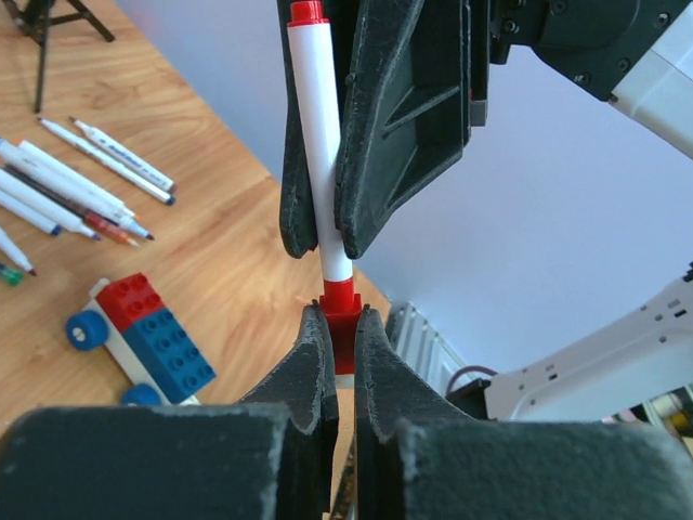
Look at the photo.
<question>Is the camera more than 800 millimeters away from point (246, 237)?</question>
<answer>No</answer>
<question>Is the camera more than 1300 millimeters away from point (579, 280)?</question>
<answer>No</answer>
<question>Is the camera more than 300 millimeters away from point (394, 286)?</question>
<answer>Yes</answer>
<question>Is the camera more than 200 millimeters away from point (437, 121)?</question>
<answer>No</answer>
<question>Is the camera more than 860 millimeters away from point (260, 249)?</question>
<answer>No</answer>
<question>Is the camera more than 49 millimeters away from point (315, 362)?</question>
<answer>Yes</answer>
